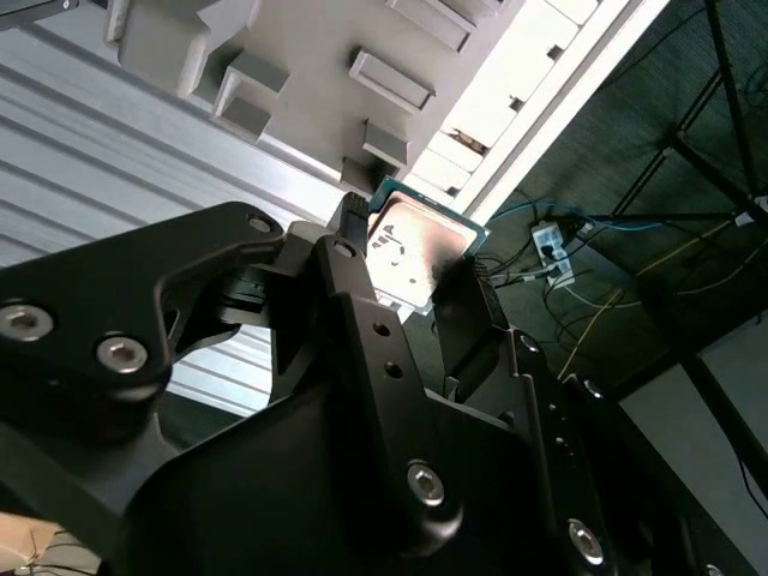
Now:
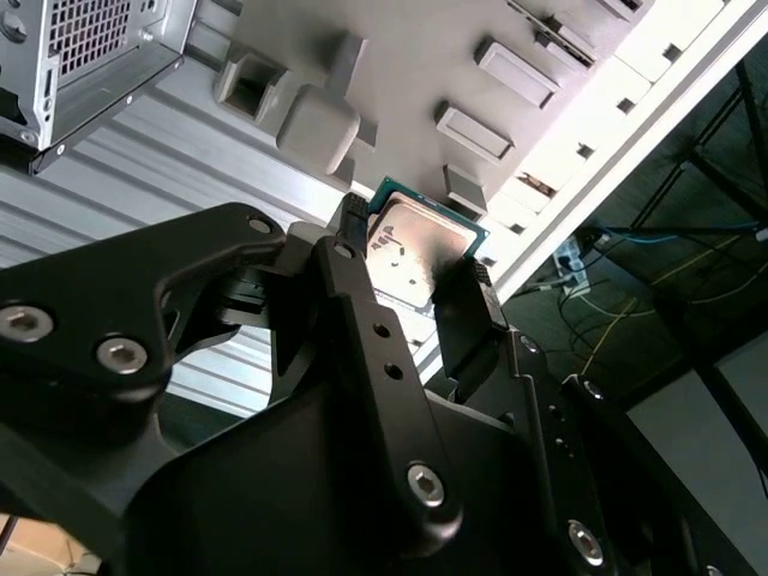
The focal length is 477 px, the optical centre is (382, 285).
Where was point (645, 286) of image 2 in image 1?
[630, 276]
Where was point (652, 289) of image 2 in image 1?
[637, 280]
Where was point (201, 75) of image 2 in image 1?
[95, 16]
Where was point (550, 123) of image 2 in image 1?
[474, 70]
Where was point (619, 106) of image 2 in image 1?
[549, 53]
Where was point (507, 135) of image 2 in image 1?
[426, 83]
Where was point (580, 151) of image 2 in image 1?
[512, 105]
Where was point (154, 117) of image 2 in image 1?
[54, 66]
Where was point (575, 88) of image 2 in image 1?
[492, 28]
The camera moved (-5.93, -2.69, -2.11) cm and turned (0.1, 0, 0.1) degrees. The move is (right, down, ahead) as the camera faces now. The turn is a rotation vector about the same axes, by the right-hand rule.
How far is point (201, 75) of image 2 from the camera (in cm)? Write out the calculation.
Match in image 1: (95, 16)
Lens distortion: small
With the camera's turn undone = (95, 16) rotated by (-0.1, 0, -0.1) degrees = (95, 18)
Parallax in x = 95 - 201 = -106 px
Pixels from centre = 95 - 382 = -287 px
Depth = (focal length × move right - pixels from centre × move ahead) / parallax = (477 × (-5.93) - (-287) × (-2.11)) / (-106) = (-2828.61 - 605.57) / (-106) = -3434.18 / (-106) = 32.4 cm
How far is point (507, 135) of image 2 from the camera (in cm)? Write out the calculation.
Match in image 1: (426, 83)
Lens distortion: small
With the camera's turn undone = (426, 83) rotated by (-0.1, 0, -0.1) degrees = (426, 84)
Parallax in x = 426 - 507 = -81 px
Pixels from centre = 426 - 382 = 44 px
Depth = (focal length × move right - pixels from centre × move ahead) / parallax = (477 × (-5.93) - 44 × (-2.11)) / (-81) = (-2828.61 - (-92.84)) / (-81) = -2735.77 / (-81) = 33.8 cm
